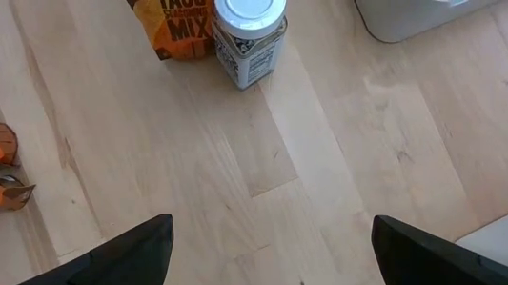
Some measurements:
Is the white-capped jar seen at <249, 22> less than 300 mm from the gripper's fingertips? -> Yep
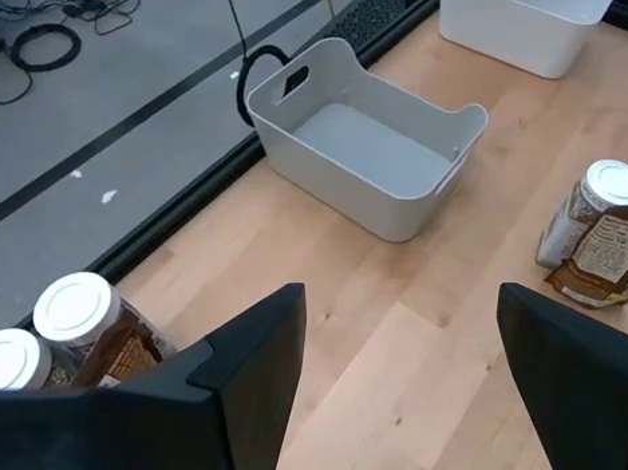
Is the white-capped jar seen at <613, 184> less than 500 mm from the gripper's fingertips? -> Yep
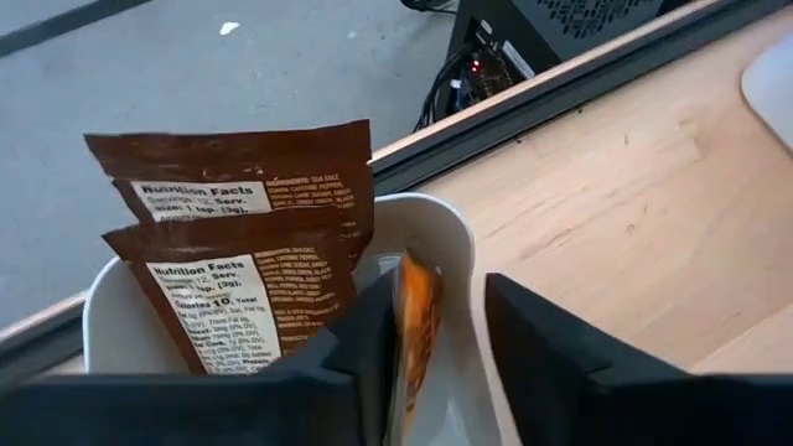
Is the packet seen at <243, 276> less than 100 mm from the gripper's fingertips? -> Yep
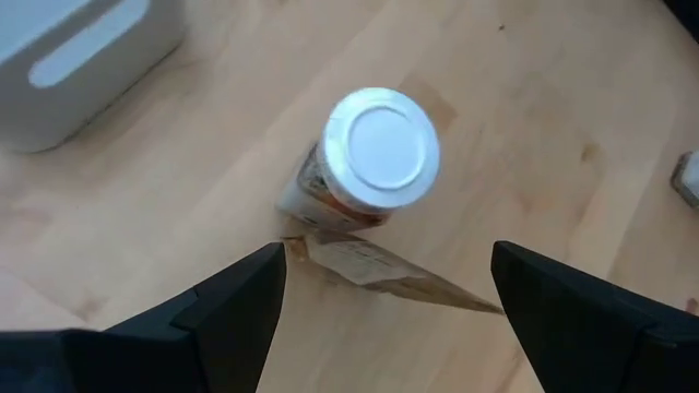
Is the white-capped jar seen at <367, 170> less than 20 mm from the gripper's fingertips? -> Nope
